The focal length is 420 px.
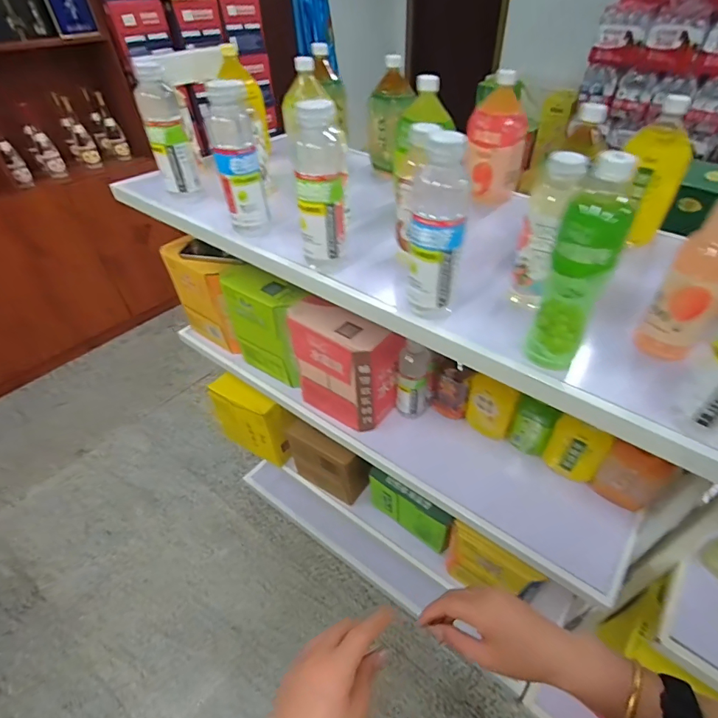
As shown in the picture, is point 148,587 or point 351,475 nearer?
point 351,475

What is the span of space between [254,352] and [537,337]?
0.70 metres

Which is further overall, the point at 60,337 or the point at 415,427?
the point at 60,337

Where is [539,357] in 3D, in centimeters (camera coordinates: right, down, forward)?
(21.1, 0.1, 46.8)

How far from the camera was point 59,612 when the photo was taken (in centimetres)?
138.3

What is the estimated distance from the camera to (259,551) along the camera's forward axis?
4.957 ft

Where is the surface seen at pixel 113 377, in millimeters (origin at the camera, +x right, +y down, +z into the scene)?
(-1243, 113, 2251)

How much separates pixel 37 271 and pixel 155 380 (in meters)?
0.70

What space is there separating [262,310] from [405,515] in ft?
1.95

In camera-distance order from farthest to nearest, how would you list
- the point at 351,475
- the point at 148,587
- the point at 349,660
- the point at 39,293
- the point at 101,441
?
the point at 39,293 → the point at 101,441 → the point at 148,587 → the point at 351,475 → the point at 349,660

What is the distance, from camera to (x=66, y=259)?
7.238 ft

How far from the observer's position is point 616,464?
66.3 centimetres

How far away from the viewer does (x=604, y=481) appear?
2.336ft

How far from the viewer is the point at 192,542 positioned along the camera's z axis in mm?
1553

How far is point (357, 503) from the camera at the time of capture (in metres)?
1.15

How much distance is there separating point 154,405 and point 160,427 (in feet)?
0.54

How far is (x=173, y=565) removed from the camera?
1486 millimetres

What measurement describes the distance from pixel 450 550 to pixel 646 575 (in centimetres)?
40.4

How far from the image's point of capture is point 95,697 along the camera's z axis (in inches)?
47.16

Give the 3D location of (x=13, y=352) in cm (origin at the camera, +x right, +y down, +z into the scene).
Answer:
(-163.2, -1.2, 214.8)

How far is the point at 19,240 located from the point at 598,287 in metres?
2.42

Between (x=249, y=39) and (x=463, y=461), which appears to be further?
(x=249, y=39)

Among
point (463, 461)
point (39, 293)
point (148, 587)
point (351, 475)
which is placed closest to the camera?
point (463, 461)
